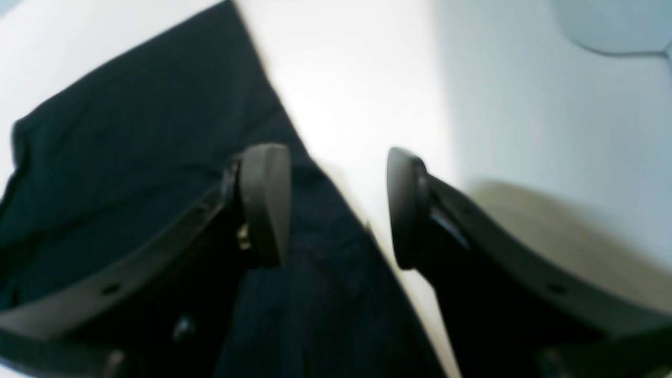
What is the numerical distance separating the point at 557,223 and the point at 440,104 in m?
0.089

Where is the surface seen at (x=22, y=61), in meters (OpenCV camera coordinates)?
(-0.276, -0.112, 0.247)

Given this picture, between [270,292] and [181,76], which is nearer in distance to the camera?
[270,292]

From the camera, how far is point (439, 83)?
17.6cm

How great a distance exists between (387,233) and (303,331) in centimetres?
6.8

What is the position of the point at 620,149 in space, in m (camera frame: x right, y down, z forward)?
(0.148, -0.021, 0.149)

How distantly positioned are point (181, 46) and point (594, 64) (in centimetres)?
27.9

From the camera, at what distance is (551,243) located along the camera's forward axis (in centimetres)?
14.3

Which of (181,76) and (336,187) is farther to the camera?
(181,76)

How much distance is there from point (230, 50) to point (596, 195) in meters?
0.246

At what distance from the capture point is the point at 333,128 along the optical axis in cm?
18.0

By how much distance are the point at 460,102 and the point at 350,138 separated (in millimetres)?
68

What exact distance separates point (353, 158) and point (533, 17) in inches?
5.62

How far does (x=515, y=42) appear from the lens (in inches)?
6.86

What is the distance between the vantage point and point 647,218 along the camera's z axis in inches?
5.45

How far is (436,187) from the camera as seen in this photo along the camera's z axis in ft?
0.279

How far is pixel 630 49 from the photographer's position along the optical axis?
0.522 ft

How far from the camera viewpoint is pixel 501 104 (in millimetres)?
166

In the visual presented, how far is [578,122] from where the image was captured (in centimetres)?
15.6

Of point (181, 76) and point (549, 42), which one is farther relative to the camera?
point (181, 76)

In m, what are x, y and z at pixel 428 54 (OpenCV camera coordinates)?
(0.058, -0.086, 0.182)
